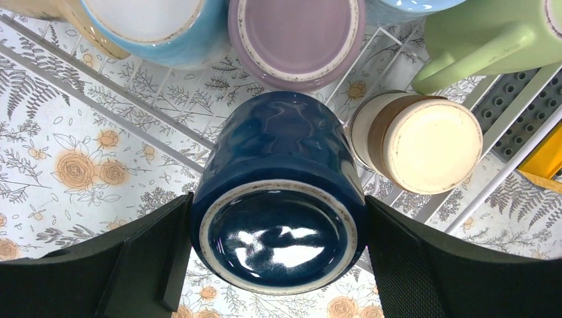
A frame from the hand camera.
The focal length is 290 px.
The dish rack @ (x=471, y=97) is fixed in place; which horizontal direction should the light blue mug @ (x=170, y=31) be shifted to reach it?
Right.
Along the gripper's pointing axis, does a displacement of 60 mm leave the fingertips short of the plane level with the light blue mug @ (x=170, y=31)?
Yes.
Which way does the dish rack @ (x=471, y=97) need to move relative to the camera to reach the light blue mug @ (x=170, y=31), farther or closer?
Closer.
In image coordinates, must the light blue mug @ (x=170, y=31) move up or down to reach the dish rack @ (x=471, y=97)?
Down.
